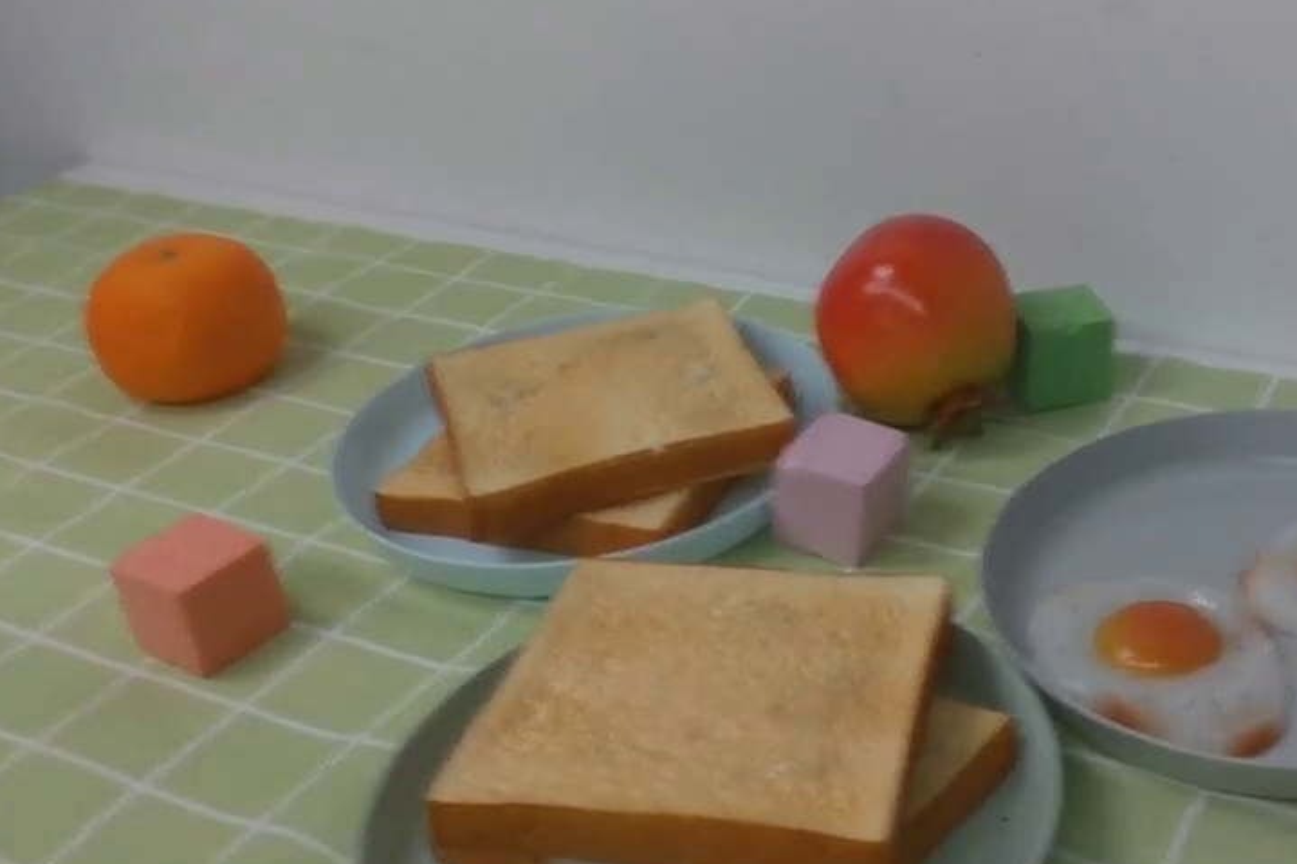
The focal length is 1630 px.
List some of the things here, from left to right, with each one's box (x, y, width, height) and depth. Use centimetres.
- orange fruit: [83, 233, 206, 173], 66.8 cm
- pink cube: [110, 514, 180, 162], 53.0 cm
- round gray plate: [330, 308, 509, 289], 64.7 cm
- toast bread slice: [373, 370, 423, 187], 57.5 cm
- toast bread slice: [426, 298, 371, 241], 57.5 cm
- pink cube: [772, 413, 137, 155], 54.5 cm
- red pomegranate: [815, 213, 202, 231], 58.4 cm
- green cube: [1008, 285, 107, 128], 62.7 cm
- fried egg: [1028, 579, 260, 179], 49.1 cm

